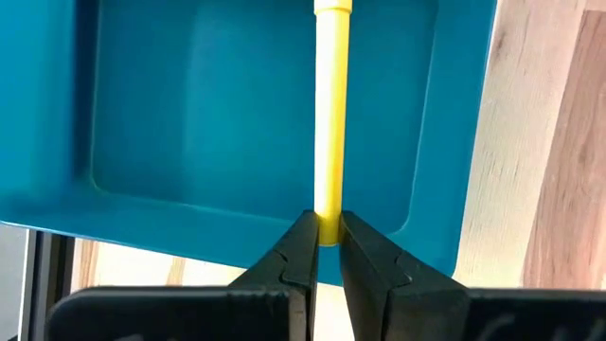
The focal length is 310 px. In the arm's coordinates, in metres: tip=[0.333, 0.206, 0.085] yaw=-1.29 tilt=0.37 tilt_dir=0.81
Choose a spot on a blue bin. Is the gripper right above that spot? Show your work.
Blue bin: pixel (156, 88)
Spot straight below the gripper: (348, 197)
Error right in the picture ~ -0.137 m
Error up in the picture ~ 0.077 m
Picture right, in the arm's axes = (cos(yaw), sin(yaw)) = (cos(-1.29), sin(-1.29)) = (0.277, -0.961)
Picture up, in the arm's axes = (-sin(yaw), cos(yaw)) = (0.961, 0.277)
Move = error right * picture right + error up * picture up = -0.137 * (0.277, -0.961) + 0.077 * (0.961, 0.277) = (0.036, 0.153) m
New position = tip + move = (0.333, 0.206) + (0.036, 0.153) = (0.369, 0.359) m
Length of the move = sqrt(0.036**2 + 0.153**2) = 0.157 m
Lined up (within 0.02 m)? 0.157 >= 0.02, so no
